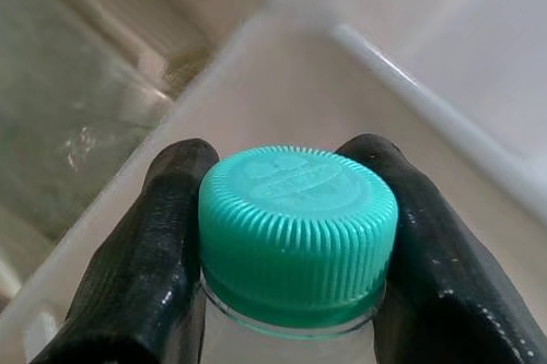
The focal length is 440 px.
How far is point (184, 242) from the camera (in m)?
0.06
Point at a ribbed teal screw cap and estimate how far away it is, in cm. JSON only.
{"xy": [299, 222], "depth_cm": 5.9}
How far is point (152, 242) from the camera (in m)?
0.06
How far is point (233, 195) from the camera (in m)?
0.07
